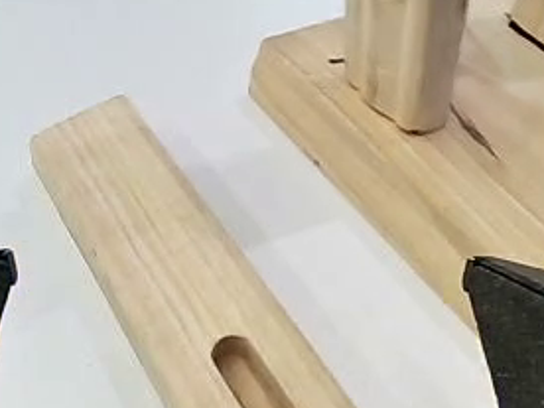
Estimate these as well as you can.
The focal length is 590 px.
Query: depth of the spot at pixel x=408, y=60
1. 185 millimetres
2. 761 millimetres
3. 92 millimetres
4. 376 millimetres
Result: 1
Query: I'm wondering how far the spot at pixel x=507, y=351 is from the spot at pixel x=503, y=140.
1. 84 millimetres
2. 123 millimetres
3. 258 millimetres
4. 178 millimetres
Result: 2
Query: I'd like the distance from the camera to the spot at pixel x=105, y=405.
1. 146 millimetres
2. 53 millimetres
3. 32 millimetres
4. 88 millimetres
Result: 1
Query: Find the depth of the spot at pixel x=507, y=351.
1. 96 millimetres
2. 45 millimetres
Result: 1
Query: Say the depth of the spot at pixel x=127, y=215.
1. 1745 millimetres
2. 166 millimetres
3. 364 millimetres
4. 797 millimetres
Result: 2
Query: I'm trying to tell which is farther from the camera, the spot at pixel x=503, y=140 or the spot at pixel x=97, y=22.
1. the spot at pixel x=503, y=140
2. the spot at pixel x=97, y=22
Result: 2
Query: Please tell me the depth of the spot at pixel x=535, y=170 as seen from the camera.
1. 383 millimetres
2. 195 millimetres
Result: 2
